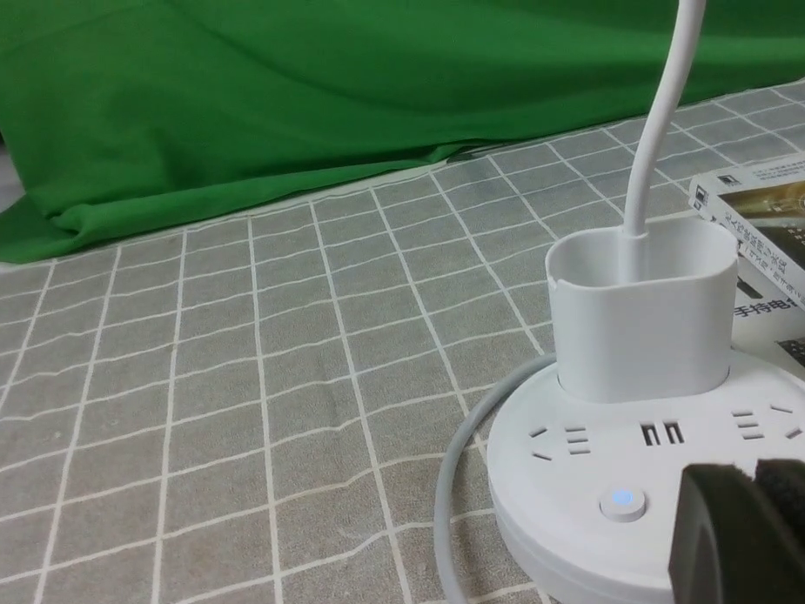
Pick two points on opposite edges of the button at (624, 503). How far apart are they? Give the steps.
Physical size: about 1.5 cm
Edge pixels: (600, 503), (647, 503)
Size in the image = 647 - 600 = 47 px
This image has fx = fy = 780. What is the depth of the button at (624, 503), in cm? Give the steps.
Distance from the camera = focal length * physical size / size in the image = 780 * 1.5 / 47 = 24.9 cm
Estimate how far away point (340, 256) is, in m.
0.51
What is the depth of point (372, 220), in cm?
54.9
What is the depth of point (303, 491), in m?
0.34
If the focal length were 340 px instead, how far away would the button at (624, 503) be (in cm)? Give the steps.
Distance from the camera = focal length * physical size / size in the image = 340 * 1.5 / 47 = 10.9 cm
